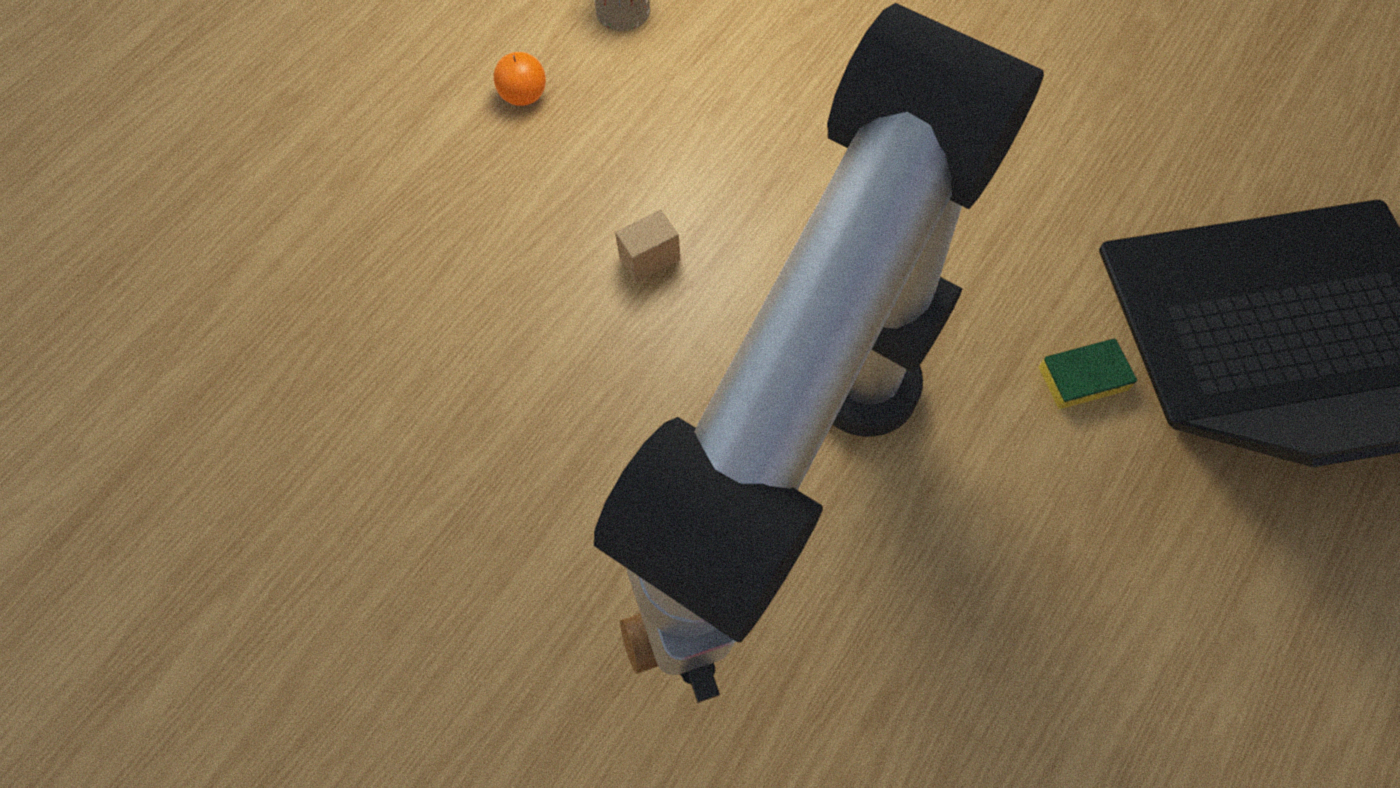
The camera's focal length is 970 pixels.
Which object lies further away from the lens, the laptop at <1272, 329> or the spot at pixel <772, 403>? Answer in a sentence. Comparing the laptop at <1272, 329> with the spot at pixel <772, 403>, the object at greater depth is the laptop at <1272, 329>.
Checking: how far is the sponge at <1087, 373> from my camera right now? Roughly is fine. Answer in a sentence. Seen from the camera, the sponge at <1087, 373> lies at a depth of 105 centimeters.
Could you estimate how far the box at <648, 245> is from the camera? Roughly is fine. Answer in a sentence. The box at <648, 245> sits 110 centimeters from the camera.
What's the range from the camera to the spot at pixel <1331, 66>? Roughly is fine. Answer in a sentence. From the lens, the spot at pixel <1331, 66> is about 126 centimeters away.
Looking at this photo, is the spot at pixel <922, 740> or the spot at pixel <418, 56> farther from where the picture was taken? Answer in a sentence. Of the spot at pixel <922, 740> and the spot at pixel <418, 56>, the one farther from the camera is the spot at pixel <418, 56>.
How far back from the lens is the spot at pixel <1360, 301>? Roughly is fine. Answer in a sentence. The spot at pixel <1360, 301> sits 110 centimeters from the camera.
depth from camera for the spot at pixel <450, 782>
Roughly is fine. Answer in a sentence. The camera sees the spot at pixel <450, 782> at a depth of 91 centimeters.
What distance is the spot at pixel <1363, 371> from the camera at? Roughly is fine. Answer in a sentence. The image puts the spot at pixel <1363, 371> at a depth of 106 centimeters.
